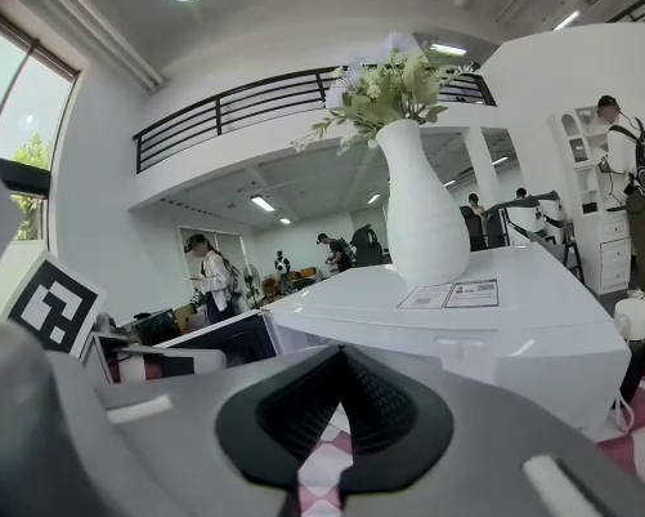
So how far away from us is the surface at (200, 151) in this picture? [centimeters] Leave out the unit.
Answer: 198.6
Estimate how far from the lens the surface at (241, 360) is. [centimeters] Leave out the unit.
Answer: 31.3
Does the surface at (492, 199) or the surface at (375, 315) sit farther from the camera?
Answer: surface at (492, 199)
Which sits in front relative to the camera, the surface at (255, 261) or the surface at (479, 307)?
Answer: surface at (479, 307)
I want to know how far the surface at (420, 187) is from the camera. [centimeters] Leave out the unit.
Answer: 19.4
